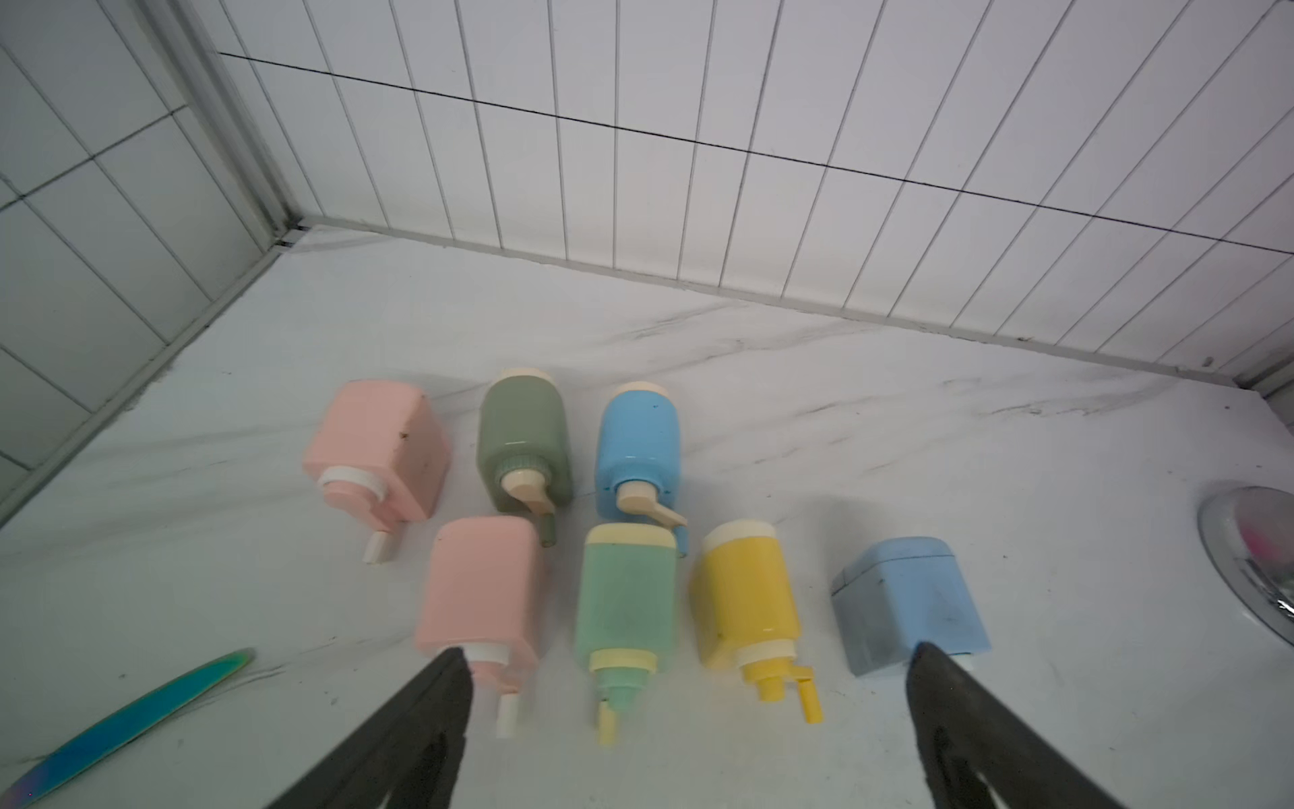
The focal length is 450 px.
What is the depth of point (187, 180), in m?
0.442
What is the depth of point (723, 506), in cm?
35.9
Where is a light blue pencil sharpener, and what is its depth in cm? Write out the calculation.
Position in the image: (900, 596)
Edges: (836, 614), (968, 589)
Apparent size = √((968 - 836)² + (614 - 589)²) = 134 px
True size ≈ 8.4 cm
Depth = focal length · true size / apparent size = 450 · 8.4 / 134 = 28.2 cm
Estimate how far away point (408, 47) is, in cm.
40.0
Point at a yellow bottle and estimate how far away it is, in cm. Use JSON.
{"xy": [743, 602], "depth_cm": 24.4}
